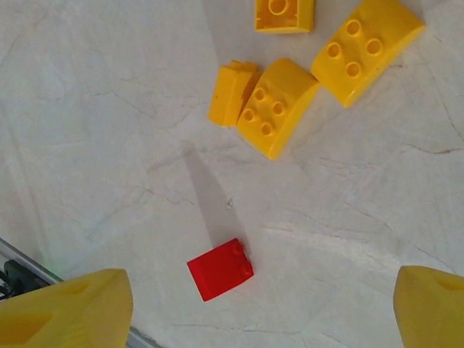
### The gripper must shift which way to line up with the studded yellow brick at (381, 27), left or right?
Relative to my fingers, the studded yellow brick at (381, 27) is on my right.

### By how much should the gripper move forward to bring its tips level with the studded yellow brick at (381, 27)?
Along the tool axis, the studded yellow brick at (381, 27) sits beyond the tool tip by 14cm.

